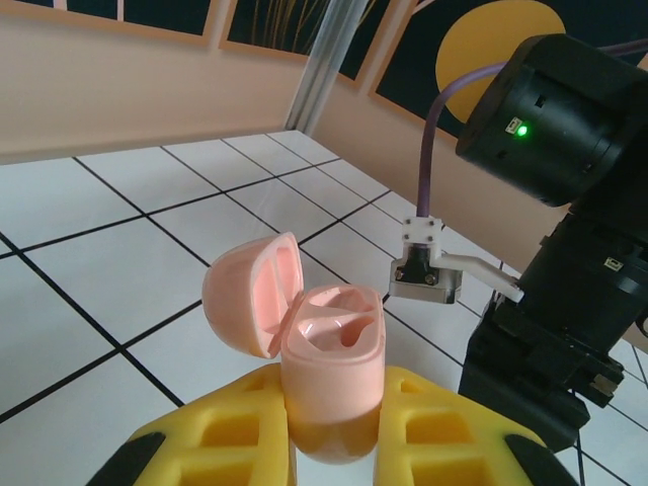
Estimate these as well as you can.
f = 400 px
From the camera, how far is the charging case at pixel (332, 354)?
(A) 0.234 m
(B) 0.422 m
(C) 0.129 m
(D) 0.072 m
D
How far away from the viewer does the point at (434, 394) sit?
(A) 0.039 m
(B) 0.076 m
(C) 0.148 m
B
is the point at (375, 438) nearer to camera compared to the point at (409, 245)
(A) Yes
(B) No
A
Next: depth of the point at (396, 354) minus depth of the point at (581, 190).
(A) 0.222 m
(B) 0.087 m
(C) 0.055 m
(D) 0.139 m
D
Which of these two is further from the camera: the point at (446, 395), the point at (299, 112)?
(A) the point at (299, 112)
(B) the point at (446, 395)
A
